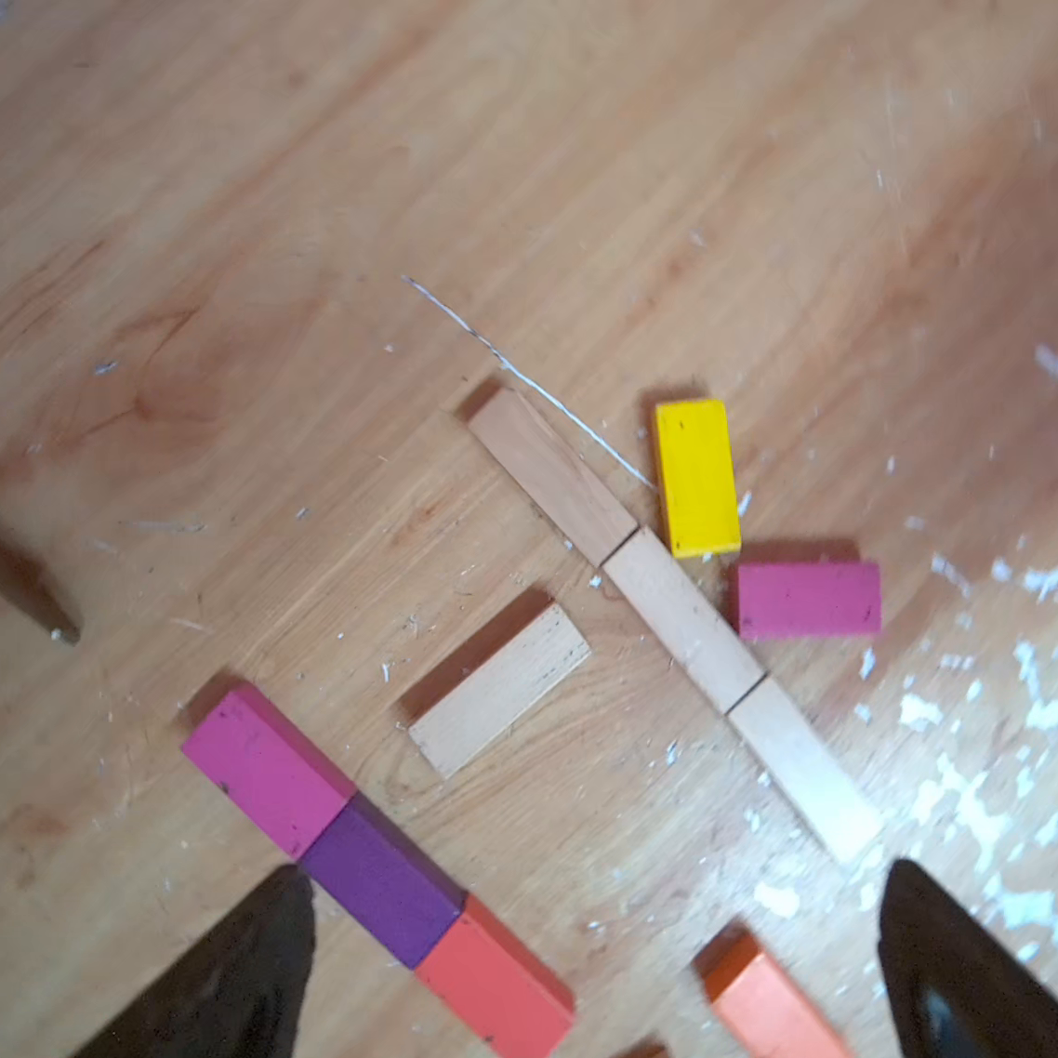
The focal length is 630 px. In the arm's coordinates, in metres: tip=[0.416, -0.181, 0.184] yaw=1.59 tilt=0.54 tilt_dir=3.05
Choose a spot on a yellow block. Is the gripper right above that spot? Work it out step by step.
Yellow block: pixel (689, 424)
Going straight down, the gripper lands at: (573, 697)
Offset right in the picture ≈ 0.047 m
Offset up in the picture ≈ 0.105 m
Picture right, in the arm's axes = (cos(yaw), sin(yaw)) = (cos(1.59), sin(1.59)) = (-0.019, 1.000)
Picture up, in the arm's axes = (-sin(yaw), cos(yaw)) = (-1.000, -0.019)
Move = offset right × picture right + offset up × picture up = 0.047 × (-0.019, 1.000) + 0.105 × (-1.000, -0.019) = (-0.106, 0.045) m
New position = tip + move = (0.416, -0.181) + (-0.106, 0.045) = (0.310, -0.136) m
Distance to move = √((-0.106)² + 0.045²) = 0.115 m
Lined up (within 0.02 m)? 0.115 ≥ 0.02, so no
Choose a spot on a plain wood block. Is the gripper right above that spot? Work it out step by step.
Plain wood block: pixel (540, 656)
Going straight down, the gripper lands at: (573, 697)
Offset right in the picture ≈ -0.014 m
Offset up in the picture ≈ 0.017 m
Picture right, in the arm's axes = (cos(yaw), sin(yaw)) = (cos(1.59), sin(1.59)) = (-0.019, 1.000)
Picture up, in the arm's axes = (-sin(yaw), cos(yaw)) = (-1.000, -0.019)
Move = offset right × picture right + offset up × picture up = -0.014 × (-0.019, 1.000) + 0.017 × (-1.000, -0.019) = (-0.017, -0.014) m
New position = tip + move = (0.416, -0.181) + (-0.017, -0.014) = (0.399, -0.195) m
Distance to move = √((-0.017)² + (-0.014)²) = 0.022 m
Lined up (within 0.02 m)? 0.022 ≥ 0.02, so no
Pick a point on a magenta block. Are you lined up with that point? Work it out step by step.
Magenta block: pixel (248, 749)
Going straight down, the gripper lands at: (573, 697)
Offset right in the picture ≈ -0.124 m
Offset up in the picture ≈ -0.014 m
Picture right, in the arm's axes = (cos(yaw), sin(yaw)) = (cos(1.59), sin(1.59)) = (-0.019, 1.000)
Picture up, in the arm's axes = (-sin(yaw), cos(yaw)) = (-1.000, -0.019)
Move = offset right × picture right + offset up × picture up = -0.124 × (-0.019, 1.000) + (-0.014) × (-1.000, -0.019) = (0.016, -0.124) m
New position = tip + move = (0.416, -0.181) + (0.016, -0.124) = (0.432, -0.305) m
Distance to move = √(0.016² + (-0.124)²) = 0.125 m
Lined up (within 0.02 m)? 0.125 ≥ 0.02, so no
